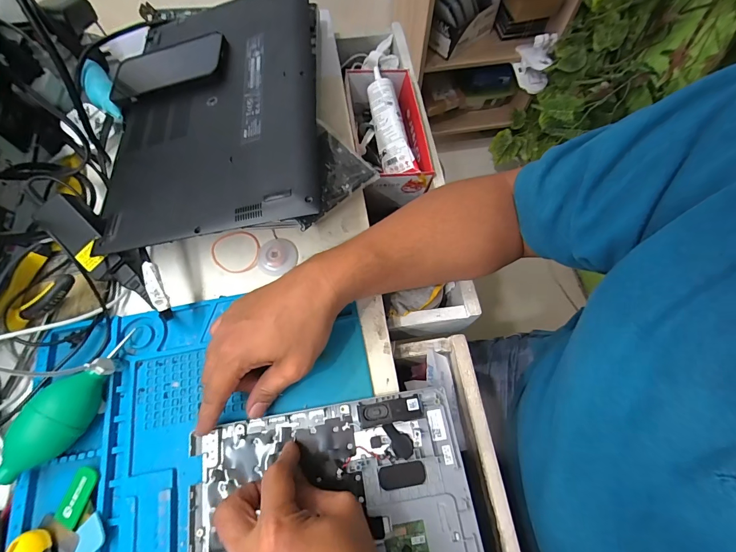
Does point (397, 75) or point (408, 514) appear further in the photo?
point (397, 75)

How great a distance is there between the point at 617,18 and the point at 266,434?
107.4cm

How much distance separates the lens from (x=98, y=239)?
1.144 ft

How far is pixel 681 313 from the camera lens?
0.698ft

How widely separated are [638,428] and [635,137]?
0.695 feet

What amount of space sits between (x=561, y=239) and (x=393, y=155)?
243 millimetres

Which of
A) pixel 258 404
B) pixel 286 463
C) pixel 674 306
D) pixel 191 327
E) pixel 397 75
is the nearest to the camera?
pixel 674 306

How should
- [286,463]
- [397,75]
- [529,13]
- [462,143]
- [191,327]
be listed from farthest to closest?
[462,143] → [529,13] → [397,75] → [191,327] → [286,463]

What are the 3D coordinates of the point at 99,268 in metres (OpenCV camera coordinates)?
(-0.273, -0.008, 0.353)

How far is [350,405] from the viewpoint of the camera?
0.329m

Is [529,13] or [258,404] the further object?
[529,13]

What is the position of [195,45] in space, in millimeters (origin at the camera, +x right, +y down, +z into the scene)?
(-220, -295, 444)

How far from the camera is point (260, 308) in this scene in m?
0.285

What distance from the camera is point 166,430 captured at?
0.327 meters

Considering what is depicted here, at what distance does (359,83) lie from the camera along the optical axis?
50.5 cm

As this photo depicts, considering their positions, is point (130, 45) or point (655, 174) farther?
point (130, 45)

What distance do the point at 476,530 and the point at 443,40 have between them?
1.132 metres

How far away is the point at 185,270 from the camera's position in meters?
0.394

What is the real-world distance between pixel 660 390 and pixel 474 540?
0.188 meters

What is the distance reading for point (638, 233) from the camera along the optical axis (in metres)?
0.251

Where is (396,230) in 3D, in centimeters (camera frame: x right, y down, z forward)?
(2.7, -4.3, 32.6)

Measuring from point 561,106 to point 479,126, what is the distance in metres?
0.542

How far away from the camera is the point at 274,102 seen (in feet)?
1.203
